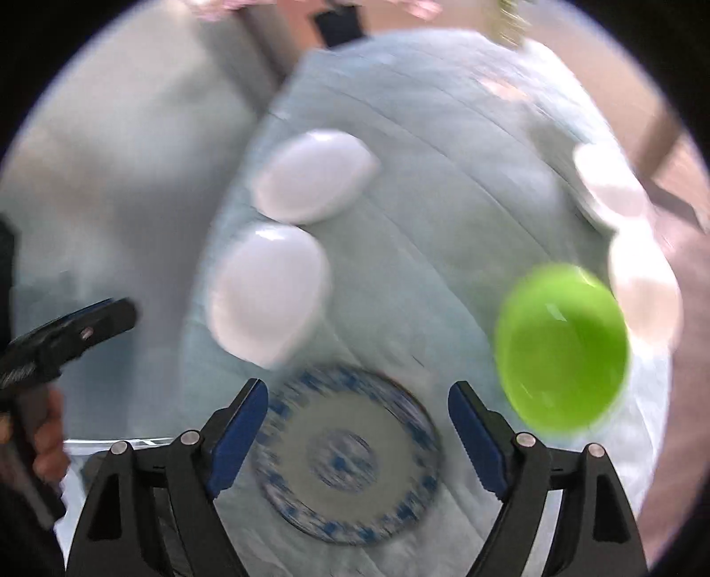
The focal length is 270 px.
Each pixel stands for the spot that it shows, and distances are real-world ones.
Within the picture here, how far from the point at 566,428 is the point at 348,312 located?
0.682ft

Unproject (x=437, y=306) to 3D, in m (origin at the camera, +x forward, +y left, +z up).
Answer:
(0.229, -0.069, 0.000)

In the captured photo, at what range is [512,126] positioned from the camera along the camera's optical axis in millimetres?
253

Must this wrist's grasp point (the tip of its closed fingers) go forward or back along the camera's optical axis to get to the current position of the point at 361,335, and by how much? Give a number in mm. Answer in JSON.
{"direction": "forward", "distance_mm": 110}

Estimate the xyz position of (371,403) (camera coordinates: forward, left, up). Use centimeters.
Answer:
(22.1, -1.2, -8.2)

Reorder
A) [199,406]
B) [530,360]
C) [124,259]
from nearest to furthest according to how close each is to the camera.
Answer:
[530,360], [199,406], [124,259]

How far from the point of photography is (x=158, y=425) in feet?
2.08

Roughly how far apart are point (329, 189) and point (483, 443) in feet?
0.94

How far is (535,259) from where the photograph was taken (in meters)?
0.21

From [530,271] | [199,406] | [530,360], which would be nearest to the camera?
[530,360]

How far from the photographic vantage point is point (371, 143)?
0.29 m

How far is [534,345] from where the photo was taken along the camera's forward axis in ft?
0.62

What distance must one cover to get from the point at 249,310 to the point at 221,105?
2.413ft

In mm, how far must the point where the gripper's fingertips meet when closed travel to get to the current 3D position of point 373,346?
106

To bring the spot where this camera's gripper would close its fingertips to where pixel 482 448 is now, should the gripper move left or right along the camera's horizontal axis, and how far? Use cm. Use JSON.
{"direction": "right", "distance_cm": 4.1}

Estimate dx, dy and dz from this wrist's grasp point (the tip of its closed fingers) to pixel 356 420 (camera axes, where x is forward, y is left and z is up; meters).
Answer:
(0.091, 0.001, -0.061)

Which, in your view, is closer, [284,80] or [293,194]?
[293,194]

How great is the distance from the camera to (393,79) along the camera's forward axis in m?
0.32

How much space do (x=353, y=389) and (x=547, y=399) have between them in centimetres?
16.8

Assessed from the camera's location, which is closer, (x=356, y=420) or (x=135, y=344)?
(x=356, y=420)

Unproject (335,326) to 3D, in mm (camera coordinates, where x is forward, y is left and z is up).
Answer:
(248, 20, -18)

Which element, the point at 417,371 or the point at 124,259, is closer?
the point at 417,371

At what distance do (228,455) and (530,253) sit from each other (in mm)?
271

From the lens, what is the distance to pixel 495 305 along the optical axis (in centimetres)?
21.6

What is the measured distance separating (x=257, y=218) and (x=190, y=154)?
22.63 inches

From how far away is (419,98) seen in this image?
29.9cm

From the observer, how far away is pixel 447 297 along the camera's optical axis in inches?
9.00
